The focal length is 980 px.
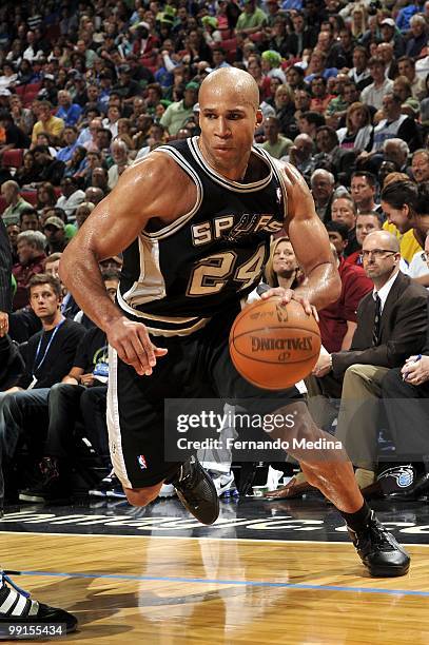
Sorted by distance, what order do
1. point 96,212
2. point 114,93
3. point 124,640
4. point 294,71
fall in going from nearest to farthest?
point 124,640, point 96,212, point 294,71, point 114,93

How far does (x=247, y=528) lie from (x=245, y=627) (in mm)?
2174

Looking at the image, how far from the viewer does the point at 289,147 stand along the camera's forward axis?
33.8 feet

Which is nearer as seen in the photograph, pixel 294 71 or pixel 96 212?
pixel 96 212

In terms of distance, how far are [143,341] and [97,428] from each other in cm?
388

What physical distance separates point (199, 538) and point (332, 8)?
32.5 feet

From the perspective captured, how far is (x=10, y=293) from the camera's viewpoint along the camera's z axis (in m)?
3.32

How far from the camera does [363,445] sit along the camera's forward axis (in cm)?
568

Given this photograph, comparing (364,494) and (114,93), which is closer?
(364,494)

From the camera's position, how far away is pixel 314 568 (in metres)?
3.79

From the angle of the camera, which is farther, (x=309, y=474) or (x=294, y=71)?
(x=294, y=71)

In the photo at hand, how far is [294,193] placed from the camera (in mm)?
3646

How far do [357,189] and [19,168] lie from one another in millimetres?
8087

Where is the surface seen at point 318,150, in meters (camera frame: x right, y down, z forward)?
(1.05, -1.74, 9.90)

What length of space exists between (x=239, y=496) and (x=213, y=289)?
3.07 metres

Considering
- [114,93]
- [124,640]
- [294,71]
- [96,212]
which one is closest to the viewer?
[124,640]

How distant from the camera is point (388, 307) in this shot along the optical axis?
5.86 metres

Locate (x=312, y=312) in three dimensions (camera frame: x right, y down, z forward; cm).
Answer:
(32, -3, 321)

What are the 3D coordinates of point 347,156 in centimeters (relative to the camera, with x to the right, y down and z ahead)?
(127, -159, 940)

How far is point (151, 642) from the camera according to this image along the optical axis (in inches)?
106

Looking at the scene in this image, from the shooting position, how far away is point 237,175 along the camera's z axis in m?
3.52

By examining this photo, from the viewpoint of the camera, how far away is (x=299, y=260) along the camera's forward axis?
3.67m

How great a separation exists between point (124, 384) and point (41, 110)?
12.5 metres
